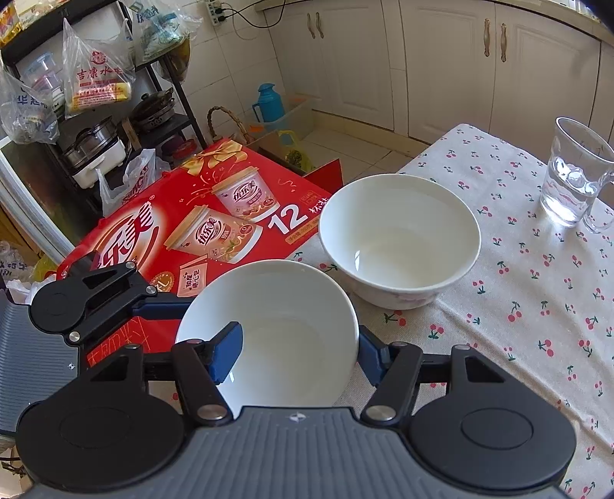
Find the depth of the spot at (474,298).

about 19.2cm

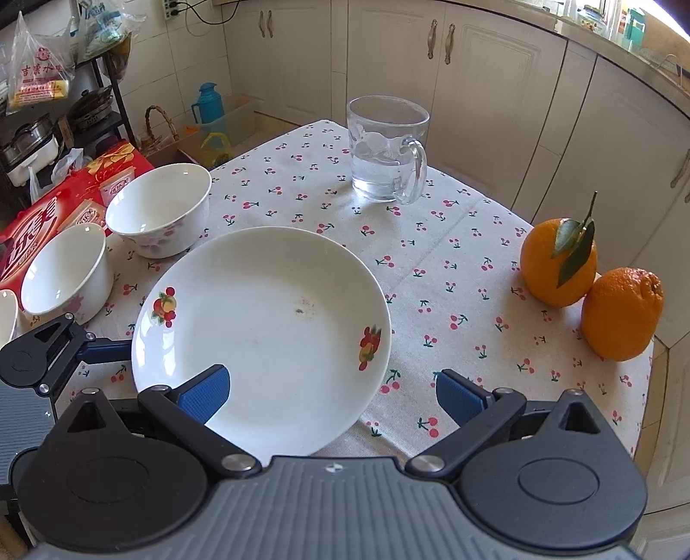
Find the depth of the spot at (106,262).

about 23.4cm

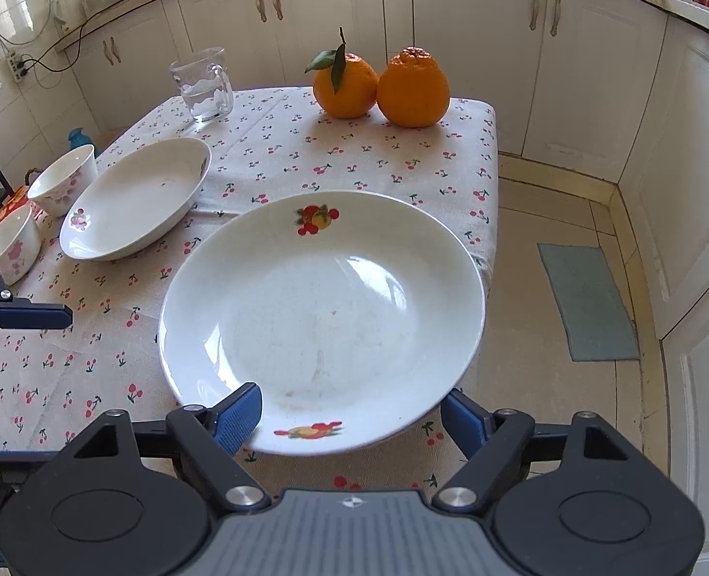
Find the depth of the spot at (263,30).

about 97.6cm

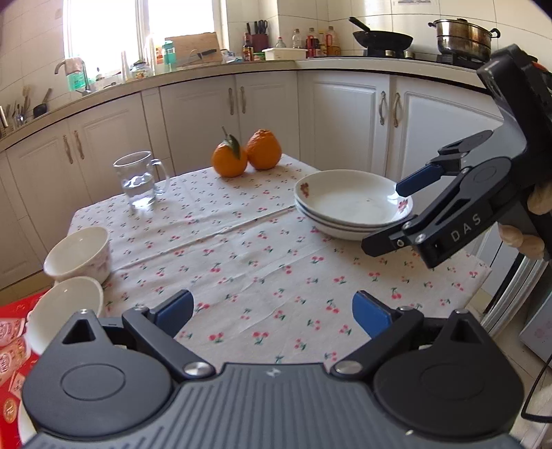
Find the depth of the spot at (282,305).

about 26.2cm

